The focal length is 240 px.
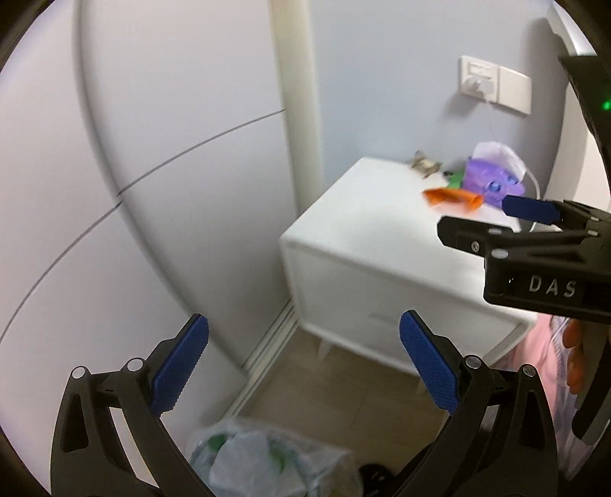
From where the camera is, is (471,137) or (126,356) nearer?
(126,356)

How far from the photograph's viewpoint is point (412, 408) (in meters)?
0.547

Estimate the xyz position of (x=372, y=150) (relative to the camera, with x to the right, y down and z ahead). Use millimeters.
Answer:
(167, -236, 518)

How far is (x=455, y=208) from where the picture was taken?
1.129 ft

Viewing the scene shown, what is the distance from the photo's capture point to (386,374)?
2.135 ft

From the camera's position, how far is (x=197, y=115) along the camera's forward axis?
0.299 m

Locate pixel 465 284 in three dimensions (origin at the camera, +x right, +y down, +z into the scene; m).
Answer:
(0.197, 0.044, 0.235)

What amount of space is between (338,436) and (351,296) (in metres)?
0.521

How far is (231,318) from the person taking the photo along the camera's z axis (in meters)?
0.496

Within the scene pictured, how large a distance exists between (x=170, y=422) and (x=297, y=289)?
1.293 ft

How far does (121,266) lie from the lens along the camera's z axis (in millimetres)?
226

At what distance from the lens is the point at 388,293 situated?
11.33 inches

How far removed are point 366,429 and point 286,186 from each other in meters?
0.729

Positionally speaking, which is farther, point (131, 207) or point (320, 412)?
point (320, 412)

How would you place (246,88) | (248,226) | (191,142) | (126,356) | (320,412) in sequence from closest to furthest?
(126,356)
(191,142)
(246,88)
(248,226)
(320,412)

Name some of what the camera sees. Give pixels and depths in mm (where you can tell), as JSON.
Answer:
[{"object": "trash bag", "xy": [264, 463]}, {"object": "floor", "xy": [325, 390], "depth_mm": 642}]

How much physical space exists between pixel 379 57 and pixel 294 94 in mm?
221

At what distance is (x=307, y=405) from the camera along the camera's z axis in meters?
0.610
